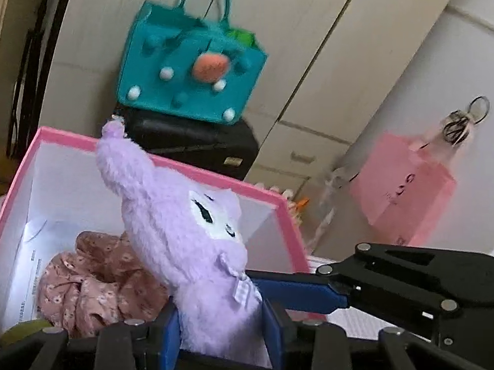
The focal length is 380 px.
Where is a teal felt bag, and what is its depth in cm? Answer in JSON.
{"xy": [164, 75], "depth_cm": 73.0}
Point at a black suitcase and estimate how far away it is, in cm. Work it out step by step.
Pixel: (225, 150)
Endpoints: (118, 113), (257, 153)
Span in the image = √((257 - 118)² + (153 - 113)²) = 145 px
True span ≈ 35.0 cm
Depth = focal length × true span / span in the image = 380 × 35.0 / 145 = 91.7 cm
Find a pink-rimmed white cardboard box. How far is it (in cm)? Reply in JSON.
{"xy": [58, 196], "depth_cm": 27.5}
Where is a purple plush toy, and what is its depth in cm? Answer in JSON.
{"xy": [181, 227], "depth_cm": 14.8}
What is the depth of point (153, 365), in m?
0.10
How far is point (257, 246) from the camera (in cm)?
32.1
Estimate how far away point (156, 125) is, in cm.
78.9
